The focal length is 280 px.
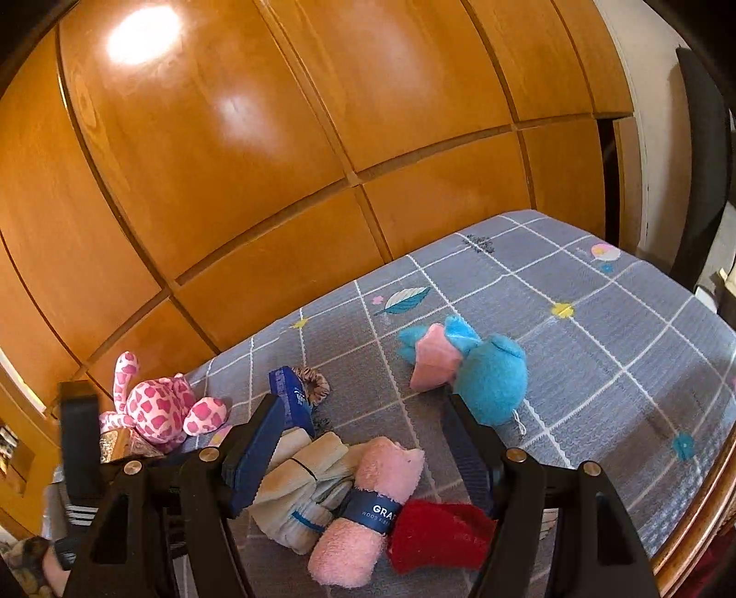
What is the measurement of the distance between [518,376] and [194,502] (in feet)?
0.687

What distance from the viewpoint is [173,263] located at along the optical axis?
1.386 ft

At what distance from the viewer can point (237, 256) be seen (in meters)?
0.453

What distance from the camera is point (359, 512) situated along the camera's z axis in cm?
16.4

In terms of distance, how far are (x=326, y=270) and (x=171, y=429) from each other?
0.376 m

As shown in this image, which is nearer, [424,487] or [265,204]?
[424,487]

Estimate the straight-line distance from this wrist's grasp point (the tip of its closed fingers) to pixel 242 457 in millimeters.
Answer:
68

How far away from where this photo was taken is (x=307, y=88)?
0.332 meters

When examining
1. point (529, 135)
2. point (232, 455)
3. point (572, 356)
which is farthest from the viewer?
point (529, 135)

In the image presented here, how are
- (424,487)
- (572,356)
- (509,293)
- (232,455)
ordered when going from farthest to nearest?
(509,293)
(572,356)
(424,487)
(232,455)

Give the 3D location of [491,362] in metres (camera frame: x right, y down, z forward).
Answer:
(0.097, 0.031, 0.195)

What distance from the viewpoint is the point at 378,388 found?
30.5 cm

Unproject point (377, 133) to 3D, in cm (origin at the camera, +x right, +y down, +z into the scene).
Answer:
(2.6, -31.8, 40.1)

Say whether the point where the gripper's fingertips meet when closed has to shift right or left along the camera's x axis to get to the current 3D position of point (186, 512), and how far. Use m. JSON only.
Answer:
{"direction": "left", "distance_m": 0.045}

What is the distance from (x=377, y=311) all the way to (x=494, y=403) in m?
0.247

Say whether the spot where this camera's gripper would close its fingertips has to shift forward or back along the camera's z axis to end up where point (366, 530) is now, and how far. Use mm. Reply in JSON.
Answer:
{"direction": "forward", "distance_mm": 22}

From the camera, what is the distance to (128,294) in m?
0.415

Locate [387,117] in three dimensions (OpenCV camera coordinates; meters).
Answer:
(0.042, -0.347, 0.388)

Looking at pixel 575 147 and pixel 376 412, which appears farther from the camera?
pixel 575 147

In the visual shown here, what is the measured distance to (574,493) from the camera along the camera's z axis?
0.173 ft

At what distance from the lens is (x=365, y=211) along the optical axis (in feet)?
1.551

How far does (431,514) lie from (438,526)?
1.2 cm

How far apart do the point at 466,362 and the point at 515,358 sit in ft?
0.136

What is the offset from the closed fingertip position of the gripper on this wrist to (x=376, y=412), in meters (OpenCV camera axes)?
(0.014, 0.058, 0.153)

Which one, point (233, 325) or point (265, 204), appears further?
point (233, 325)

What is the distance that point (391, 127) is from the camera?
40.0cm

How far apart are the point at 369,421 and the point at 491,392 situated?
0.134 metres
